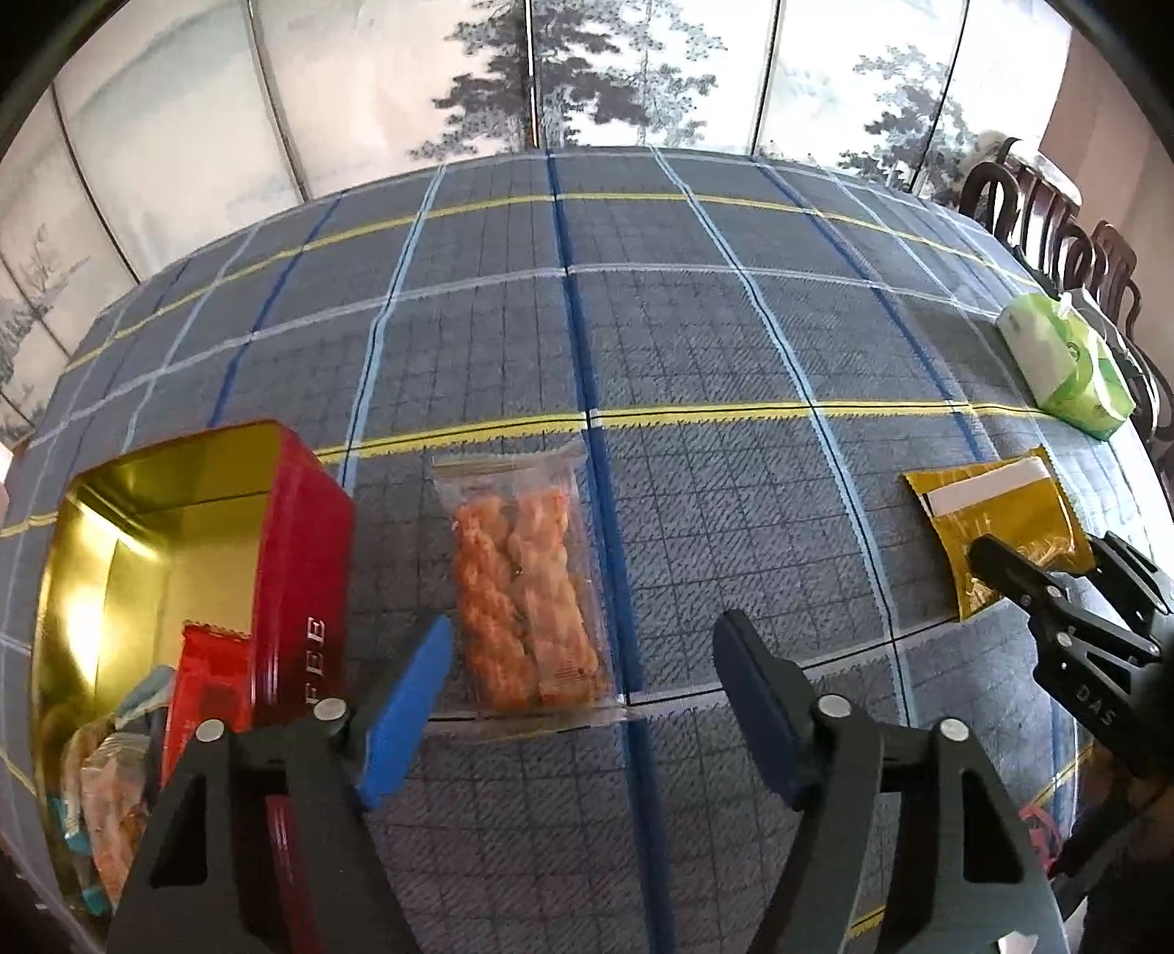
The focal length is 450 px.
Suppose the yellow packet at [968, 494] and a cup placed at the exact middle of the image trade positions. Which way does the cup travel, left or right?
=> Right.
Is the horizontal gap from the yellow packet at [968, 494] to the left edge bigger than half the image width?
=> Yes.
